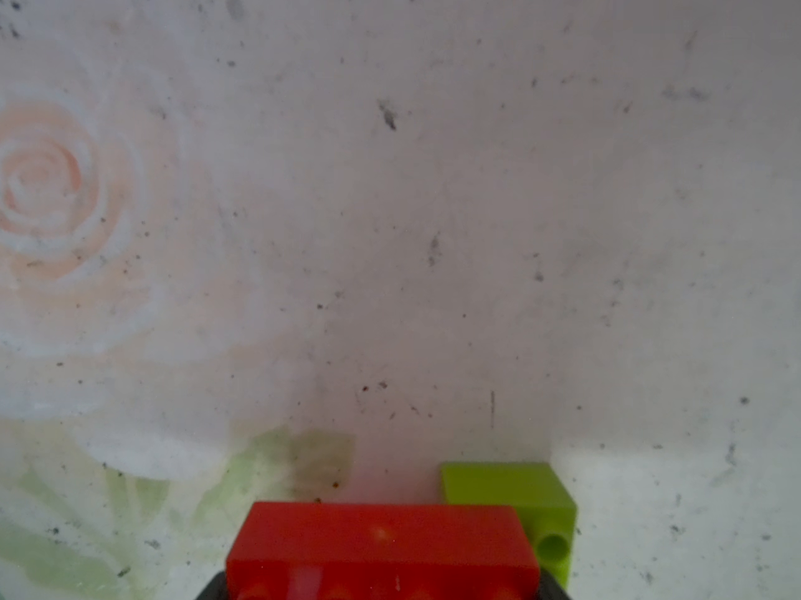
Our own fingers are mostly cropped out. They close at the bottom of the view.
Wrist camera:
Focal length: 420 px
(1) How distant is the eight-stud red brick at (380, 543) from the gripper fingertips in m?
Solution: 0.016 m.
